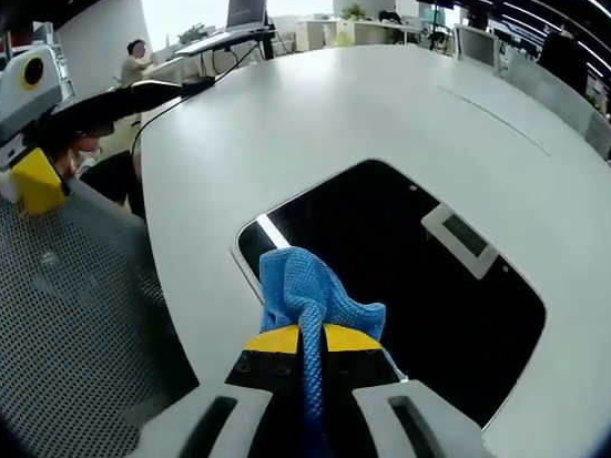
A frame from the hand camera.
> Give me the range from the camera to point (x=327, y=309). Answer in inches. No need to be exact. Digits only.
4
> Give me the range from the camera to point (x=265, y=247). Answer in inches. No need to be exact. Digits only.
7
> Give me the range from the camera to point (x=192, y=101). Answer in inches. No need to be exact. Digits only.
16
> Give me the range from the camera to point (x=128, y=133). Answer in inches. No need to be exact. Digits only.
82
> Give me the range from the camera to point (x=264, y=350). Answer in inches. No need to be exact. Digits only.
3
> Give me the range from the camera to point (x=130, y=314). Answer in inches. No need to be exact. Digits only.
6
